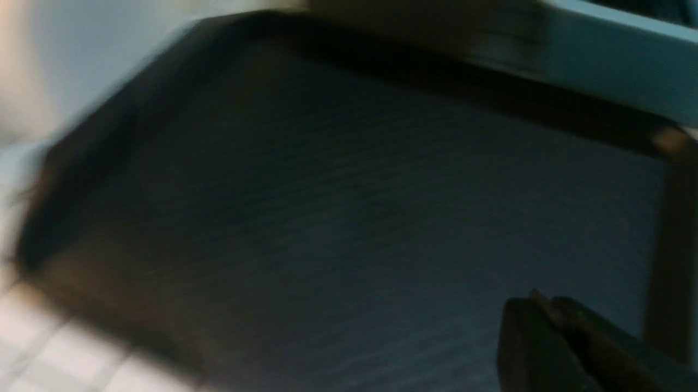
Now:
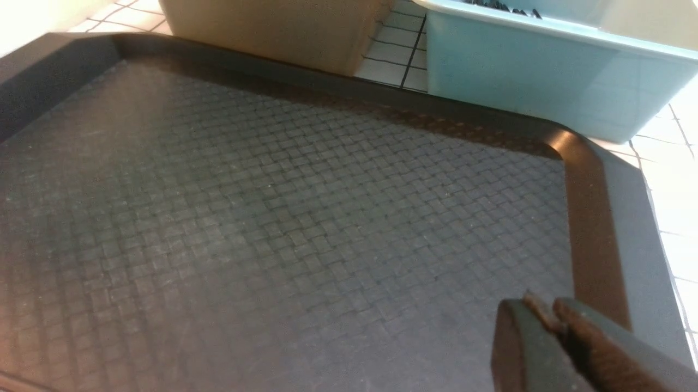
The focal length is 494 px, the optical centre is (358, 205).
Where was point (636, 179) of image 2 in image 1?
out of view
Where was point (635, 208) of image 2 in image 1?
out of view
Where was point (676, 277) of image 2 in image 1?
out of view
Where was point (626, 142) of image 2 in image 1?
out of view
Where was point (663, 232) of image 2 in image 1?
out of view
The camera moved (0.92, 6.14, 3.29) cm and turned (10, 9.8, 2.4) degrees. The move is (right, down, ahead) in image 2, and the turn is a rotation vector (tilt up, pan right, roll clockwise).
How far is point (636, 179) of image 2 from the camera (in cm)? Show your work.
In image 1: out of view, so can't triangulate
Depth ≈ 31.7 cm
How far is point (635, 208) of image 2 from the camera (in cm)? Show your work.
In image 1: out of view, so can't triangulate
Depth ≈ 29.3 cm
